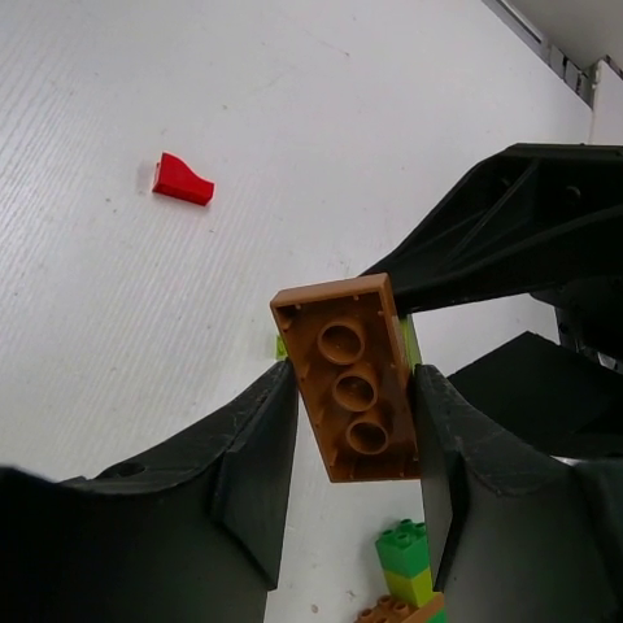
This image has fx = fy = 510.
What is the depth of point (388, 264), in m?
0.165
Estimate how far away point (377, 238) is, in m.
0.389
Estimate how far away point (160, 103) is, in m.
0.310
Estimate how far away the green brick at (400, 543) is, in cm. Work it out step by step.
Real size ≈ 3.5 cm
Opposite edges: (398, 523), (406, 578)
Apparent size = √((406 - 398)² + (578 - 523)²) = 56 px
Distance = focal length · real size / apparent size = 510 · 3.5 / 56 = 31.9 cm
